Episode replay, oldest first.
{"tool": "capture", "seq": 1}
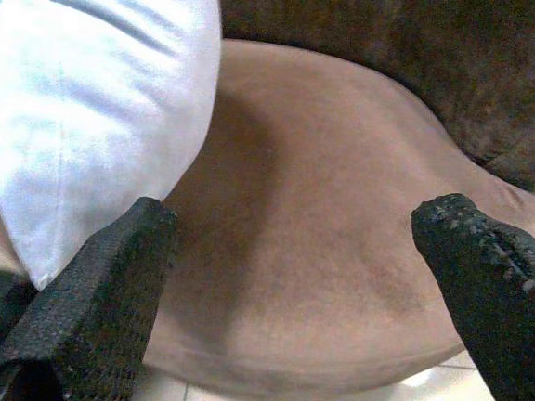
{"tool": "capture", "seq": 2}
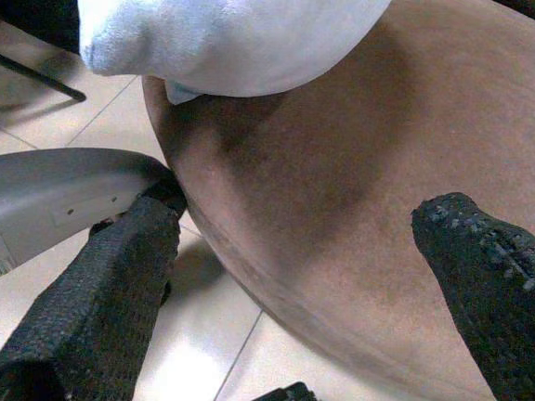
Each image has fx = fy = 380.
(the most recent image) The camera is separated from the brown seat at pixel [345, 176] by 351 mm.
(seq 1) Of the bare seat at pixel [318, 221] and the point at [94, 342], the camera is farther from the bare seat at pixel [318, 221].
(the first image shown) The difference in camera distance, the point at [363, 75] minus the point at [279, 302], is 221 mm.
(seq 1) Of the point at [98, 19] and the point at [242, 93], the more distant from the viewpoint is the point at [242, 93].
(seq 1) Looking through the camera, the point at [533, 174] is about 464 mm away.
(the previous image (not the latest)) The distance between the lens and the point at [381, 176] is 436 mm.
